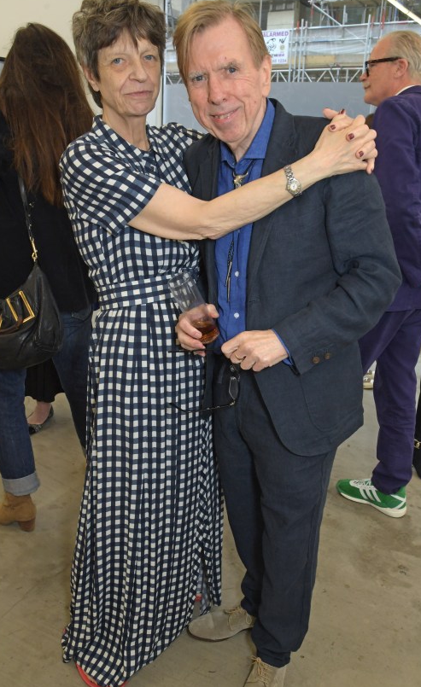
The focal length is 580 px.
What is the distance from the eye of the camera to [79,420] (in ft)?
7.44

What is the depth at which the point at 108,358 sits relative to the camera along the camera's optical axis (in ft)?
4.99

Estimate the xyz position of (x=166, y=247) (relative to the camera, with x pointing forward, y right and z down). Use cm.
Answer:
(145, -11, -24)

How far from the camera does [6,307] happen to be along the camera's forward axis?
199cm

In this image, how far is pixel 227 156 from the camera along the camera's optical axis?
56.1 inches

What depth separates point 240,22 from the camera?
1.26 m

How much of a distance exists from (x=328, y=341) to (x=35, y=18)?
450cm

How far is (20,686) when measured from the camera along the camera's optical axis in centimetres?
167

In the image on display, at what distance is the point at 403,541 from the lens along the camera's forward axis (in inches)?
94.1

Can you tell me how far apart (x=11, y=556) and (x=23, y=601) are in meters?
0.27

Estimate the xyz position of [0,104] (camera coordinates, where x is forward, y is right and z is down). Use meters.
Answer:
(1.90, -0.67, -0.77)

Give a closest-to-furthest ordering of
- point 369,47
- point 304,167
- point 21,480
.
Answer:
point 304,167
point 21,480
point 369,47

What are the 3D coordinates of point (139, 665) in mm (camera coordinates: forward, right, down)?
(1688, -207, 941)

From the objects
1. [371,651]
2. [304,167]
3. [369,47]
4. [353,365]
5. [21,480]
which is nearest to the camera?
[304,167]

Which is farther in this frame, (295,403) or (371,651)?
(371,651)

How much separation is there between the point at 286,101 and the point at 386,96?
3.00m

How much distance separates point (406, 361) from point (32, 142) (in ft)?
5.43

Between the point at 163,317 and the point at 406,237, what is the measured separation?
1.15 metres

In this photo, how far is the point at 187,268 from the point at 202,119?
15.1 inches

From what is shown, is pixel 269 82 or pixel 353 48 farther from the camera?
pixel 353 48

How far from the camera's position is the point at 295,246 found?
1.27 m

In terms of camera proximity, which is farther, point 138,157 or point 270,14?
point 270,14

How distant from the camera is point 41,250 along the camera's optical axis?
6.71 feet
